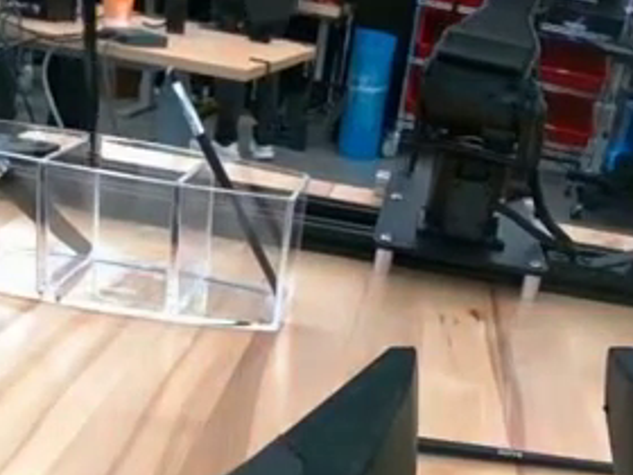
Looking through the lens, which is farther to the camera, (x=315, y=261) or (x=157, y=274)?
(x=315, y=261)

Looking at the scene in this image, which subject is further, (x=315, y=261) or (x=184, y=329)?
(x=315, y=261)

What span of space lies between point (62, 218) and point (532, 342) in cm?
27.4

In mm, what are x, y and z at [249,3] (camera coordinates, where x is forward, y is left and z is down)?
(281, 23, -86)

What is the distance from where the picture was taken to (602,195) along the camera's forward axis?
3.56 metres

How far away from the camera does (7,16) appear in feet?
5.84

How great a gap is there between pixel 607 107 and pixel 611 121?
0.243ft

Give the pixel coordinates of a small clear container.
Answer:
(127, 216)

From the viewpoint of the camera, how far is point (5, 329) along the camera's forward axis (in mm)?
389

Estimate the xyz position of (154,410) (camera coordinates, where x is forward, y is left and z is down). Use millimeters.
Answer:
(335, 68, 76)

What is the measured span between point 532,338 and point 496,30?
20.7 centimetres

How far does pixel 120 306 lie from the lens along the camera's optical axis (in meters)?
0.42

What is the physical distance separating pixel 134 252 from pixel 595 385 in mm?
264

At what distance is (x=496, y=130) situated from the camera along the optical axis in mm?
479

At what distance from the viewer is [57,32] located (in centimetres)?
176.2

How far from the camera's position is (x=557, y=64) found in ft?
11.73

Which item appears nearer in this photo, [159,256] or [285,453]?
[285,453]

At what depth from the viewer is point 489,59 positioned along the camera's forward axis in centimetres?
47.1
